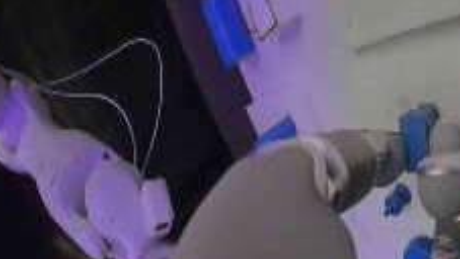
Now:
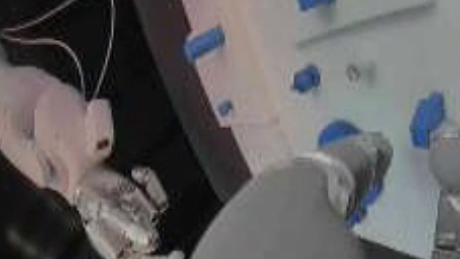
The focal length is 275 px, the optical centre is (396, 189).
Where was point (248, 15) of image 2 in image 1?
[327, 119]
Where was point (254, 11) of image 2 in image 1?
[335, 119]
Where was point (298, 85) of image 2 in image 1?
[391, 209]
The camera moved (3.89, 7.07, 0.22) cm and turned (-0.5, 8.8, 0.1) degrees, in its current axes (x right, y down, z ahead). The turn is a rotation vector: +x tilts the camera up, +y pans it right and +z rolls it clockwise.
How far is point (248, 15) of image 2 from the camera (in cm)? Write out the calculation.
Match in image 1: (327, 119)
Lens distortion: too large to triangulate
Estimated depth: about 19.0 cm
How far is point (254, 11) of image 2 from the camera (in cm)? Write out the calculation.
Match in image 1: (335, 119)
Lens distortion: too large to triangulate
Estimated depth: about 18.4 cm
